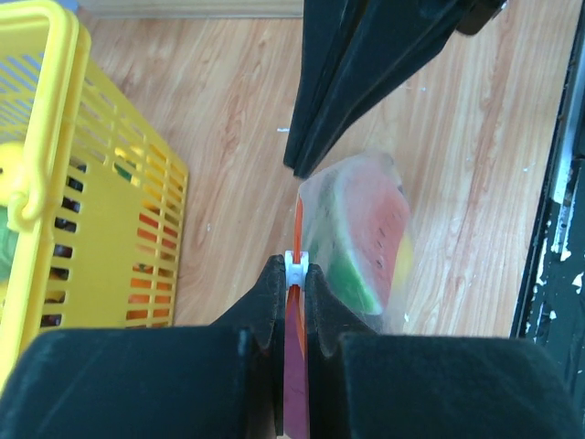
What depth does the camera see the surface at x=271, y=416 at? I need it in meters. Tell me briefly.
The distance between the lens and the surface at x=271, y=416 is 0.067 m.
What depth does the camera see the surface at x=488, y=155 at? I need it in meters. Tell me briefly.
The distance between the lens and the surface at x=488, y=155 is 0.394 m.
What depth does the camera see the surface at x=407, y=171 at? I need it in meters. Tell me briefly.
The distance between the lens and the surface at x=407, y=171 is 0.409 m.
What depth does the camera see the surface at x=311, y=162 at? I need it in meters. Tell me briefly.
The distance between the lens and the surface at x=311, y=162 is 0.134 m.
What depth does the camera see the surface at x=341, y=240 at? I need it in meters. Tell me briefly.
The distance between the lens and the surface at x=341, y=240 is 0.207 m.
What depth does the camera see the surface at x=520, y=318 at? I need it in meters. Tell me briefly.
The distance between the lens and the surface at x=520, y=318 is 0.355 m.
